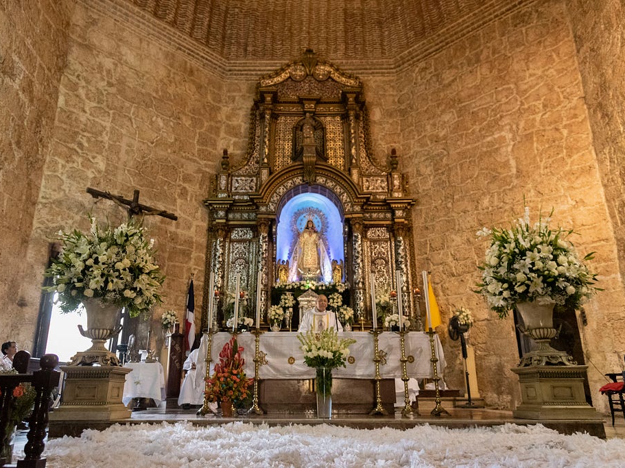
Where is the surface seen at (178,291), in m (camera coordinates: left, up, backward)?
(2.92, -1.26, -9.84)

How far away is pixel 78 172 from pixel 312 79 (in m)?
6.03

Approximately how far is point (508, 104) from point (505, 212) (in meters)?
2.43

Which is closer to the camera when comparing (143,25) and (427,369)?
(427,369)

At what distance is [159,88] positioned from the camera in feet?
35.2

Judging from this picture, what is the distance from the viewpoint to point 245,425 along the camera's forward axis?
14.8 ft

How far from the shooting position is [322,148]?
11177 millimetres

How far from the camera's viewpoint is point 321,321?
275 inches

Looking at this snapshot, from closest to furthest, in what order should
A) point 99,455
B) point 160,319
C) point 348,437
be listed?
point 99,455
point 348,437
point 160,319

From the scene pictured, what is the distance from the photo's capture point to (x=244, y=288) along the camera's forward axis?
10.0m

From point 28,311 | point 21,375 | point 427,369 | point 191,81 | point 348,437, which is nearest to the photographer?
point 21,375

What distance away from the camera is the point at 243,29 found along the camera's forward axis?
12.2 m

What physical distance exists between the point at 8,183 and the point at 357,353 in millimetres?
6192

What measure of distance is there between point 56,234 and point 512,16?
10597 mm

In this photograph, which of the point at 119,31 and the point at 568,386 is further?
the point at 119,31

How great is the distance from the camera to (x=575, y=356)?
8093 millimetres

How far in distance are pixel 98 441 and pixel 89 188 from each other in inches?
227

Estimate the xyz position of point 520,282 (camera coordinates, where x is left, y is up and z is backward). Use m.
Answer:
(-2.35, -0.55, -5.22)

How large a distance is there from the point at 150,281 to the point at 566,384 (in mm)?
4780

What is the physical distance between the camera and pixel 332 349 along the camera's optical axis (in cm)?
555

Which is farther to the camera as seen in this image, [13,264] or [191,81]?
[191,81]

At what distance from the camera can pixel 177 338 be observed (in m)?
8.46

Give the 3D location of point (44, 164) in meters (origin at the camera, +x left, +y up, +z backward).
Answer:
(5.08, 1.33, -8.48)
